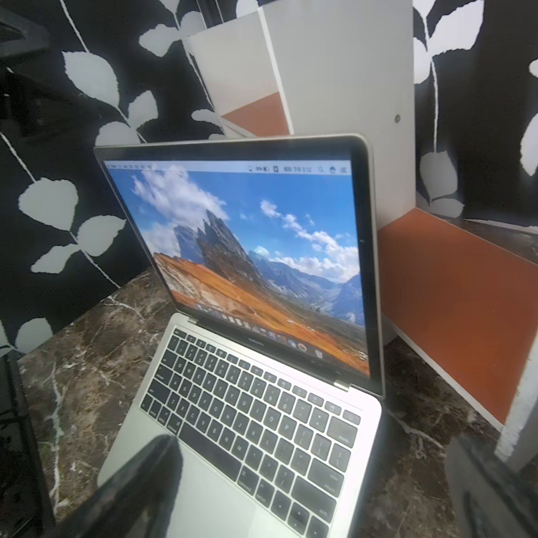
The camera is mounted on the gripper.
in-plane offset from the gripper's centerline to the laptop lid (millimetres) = left: 46, up: 26
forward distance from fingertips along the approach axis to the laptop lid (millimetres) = 154
